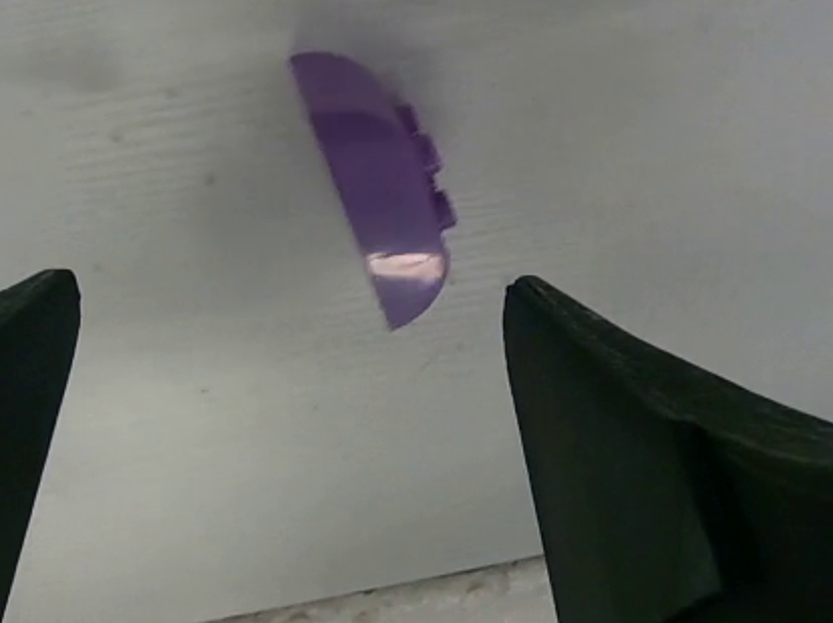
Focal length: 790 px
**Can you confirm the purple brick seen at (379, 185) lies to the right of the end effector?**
yes

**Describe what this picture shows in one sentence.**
A glossy purple plastic piece with a curved edge and small studs lies on a pale surface between two dark gripper fingers.

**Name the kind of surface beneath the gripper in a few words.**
A pale, whitish flat surface

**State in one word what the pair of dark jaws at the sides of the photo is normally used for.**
Gripping

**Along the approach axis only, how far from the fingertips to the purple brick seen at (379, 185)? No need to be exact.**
0.03 m

